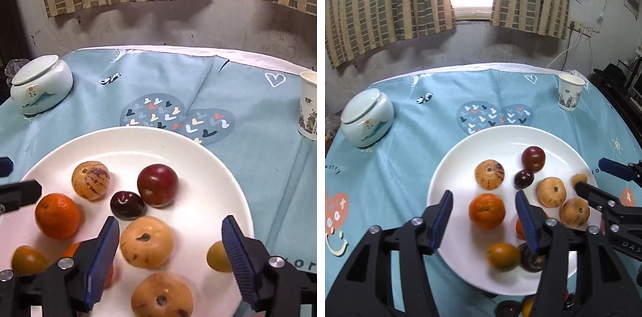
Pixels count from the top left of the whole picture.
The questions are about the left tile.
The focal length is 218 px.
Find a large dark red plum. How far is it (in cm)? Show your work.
Position in the image: (157, 185)
Opposite edges: (157, 164), (157, 208)
Apparent size = 208 - 164 = 44 px
Actual size ≈ 4.1 cm
Distance = focal length · actual size / apparent size = 218 · 4.1 / 44 = 20.3 cm
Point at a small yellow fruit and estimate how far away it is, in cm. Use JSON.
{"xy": [219, 257], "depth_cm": 15.3}
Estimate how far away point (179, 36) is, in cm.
87.4
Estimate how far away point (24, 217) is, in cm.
20.1
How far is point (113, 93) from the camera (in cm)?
36.2
